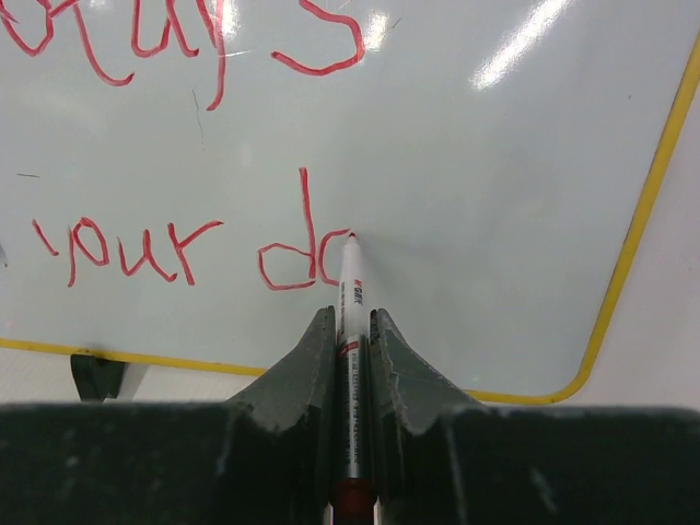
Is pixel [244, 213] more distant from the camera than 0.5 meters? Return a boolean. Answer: False
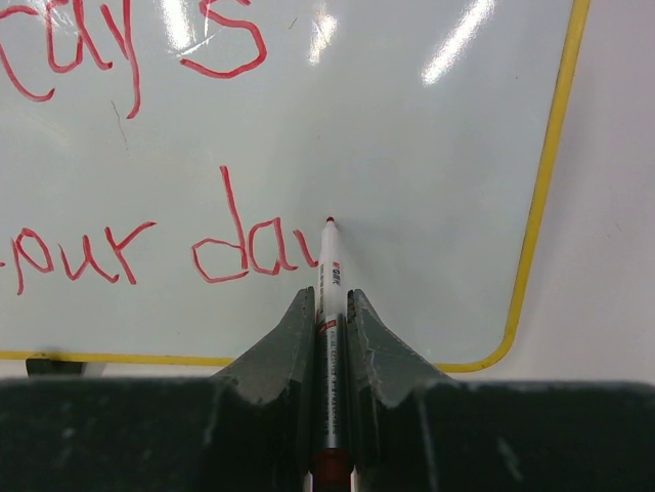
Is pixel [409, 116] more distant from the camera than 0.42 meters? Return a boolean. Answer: False
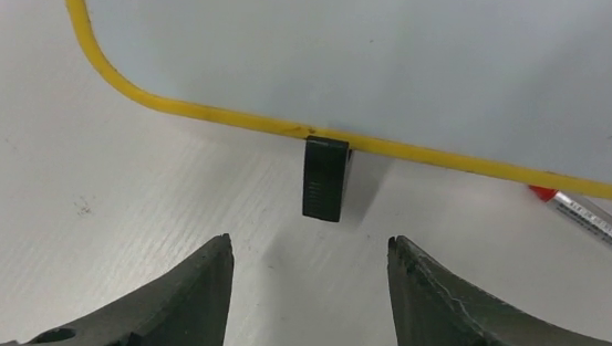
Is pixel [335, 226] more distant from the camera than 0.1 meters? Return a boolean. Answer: True
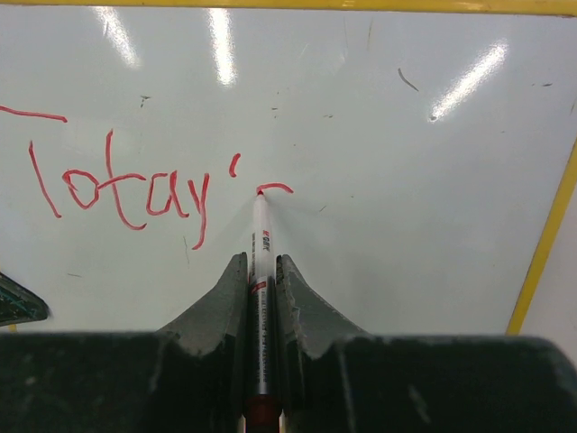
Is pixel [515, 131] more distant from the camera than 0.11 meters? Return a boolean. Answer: True
